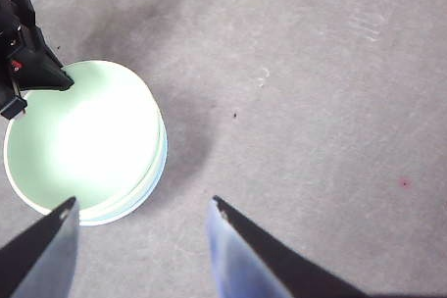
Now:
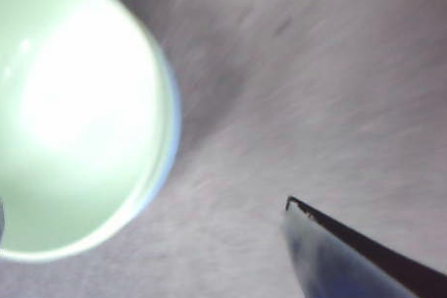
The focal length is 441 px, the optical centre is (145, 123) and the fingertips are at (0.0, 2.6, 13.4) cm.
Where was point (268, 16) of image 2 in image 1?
[225, 108]
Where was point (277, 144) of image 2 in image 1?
[226, 186]
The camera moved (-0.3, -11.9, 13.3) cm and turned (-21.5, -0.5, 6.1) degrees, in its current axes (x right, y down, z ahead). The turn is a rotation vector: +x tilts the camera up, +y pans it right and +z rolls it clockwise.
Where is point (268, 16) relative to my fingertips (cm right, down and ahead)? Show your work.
In image 1: (225, 108)
Lens distortion: small
Without the rotation = (225, 108) rotated by (21.5, 0.5, -6.1) degrees = (225, -78)
Parallax in y = -78 − 16 = -94 px
Pixels from centre = -78 − 123 = -201 px
Depth = (focal length × move down − pixels from centre × move ahead) / parallax = (441 × (-11.9) − (-201) × 13.3) / (-94) = (-5247.9 − (-2673.3)) / (-94) = -2574.6 / (-94) = 27.4 cm
Right of the camera = (x − centre x) × depth / focal length = (268 − 145) × 27.4 / 441 = 7.6 cm
Down from the camera = (y − centre y) × depth / focal length = (16 − 123) × 27.4 / 441 = -6.6 cm
Offset = (right, down, depth) − fingertips = (7.6, -6.6, 27.4) − (0.0, 2.6, 13.4) = (7.6, -9.2, 14.0) cm
Between the fingers? no
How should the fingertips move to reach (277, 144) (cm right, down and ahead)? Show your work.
In image 1: (226, 186)
Lens distortion: small
Without the rotation = (226, 186) rotated by (21.5, 0.5, -6.1) degrees = (229, 9)
Parallax in y = 9 − 144 = -135 px
Pixels from centre = 9 − 123 = -114 px
Depth = (focal length × move down − pixels from centre × move ahead) / parallax = (441 × (-11.9) − (-114) × 13.3) / (-135) = (-5247.9 − (-1516.2)) / (-135) = -3731.7 / (-135) = 27.6 cm
Right of the camera = (x − centre x) × depth / focal length = (277 − 145) × 27.6 / 441 = 8.3 cm
Down from the camera = (y − centre y) × depth / focal length = (144 − 123) × 27.6 / 441 = 1.3 cm
Offset = (right, down, depth) − fingertips = (8.3, 1.3, 27.6) − (0.0, 2.6, 13.4) = (8.3, -1.3, 14.2) cm
Between the fingers? no
